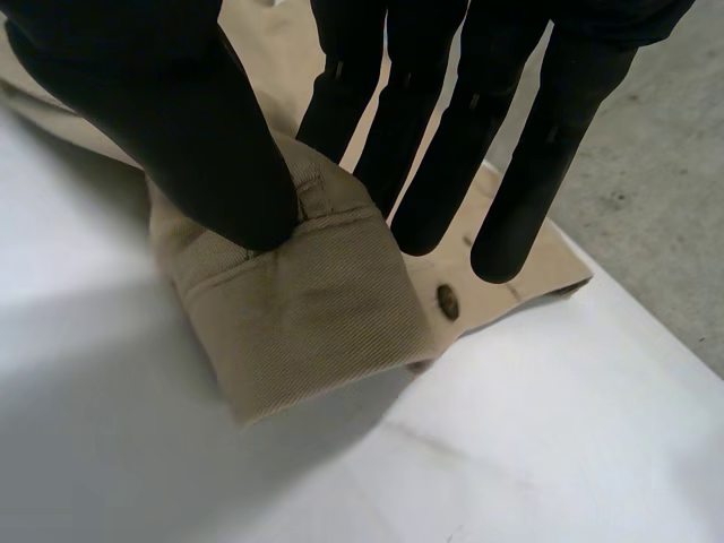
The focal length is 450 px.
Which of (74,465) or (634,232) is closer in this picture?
(74,465)

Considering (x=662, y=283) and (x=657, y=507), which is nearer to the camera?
(x=657, y=507)

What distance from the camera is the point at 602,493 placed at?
0.214 meters

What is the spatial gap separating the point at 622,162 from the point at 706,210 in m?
0.106

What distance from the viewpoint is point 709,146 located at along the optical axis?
0.497 meters

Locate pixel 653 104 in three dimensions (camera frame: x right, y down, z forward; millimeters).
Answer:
(347, -192, 518)

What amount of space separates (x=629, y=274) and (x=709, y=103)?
20.9 cm

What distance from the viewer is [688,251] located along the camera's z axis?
52.5cm

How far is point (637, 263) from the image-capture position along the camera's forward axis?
557mm

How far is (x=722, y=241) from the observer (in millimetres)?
506

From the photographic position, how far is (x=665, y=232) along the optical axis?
534 millimetres

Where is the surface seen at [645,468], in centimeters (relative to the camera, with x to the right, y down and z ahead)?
(16.5, 11.6, 25.4)

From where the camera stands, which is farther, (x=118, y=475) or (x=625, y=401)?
(x=625, y=401)

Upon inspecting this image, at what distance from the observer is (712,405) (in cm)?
42.2

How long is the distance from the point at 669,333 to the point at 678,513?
364 millimetres

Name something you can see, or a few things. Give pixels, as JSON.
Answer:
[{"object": "garment", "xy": [307, 317]}, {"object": "button", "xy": [449, 301]}]

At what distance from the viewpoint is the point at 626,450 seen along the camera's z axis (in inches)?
10.05

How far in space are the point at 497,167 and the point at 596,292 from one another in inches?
9.34
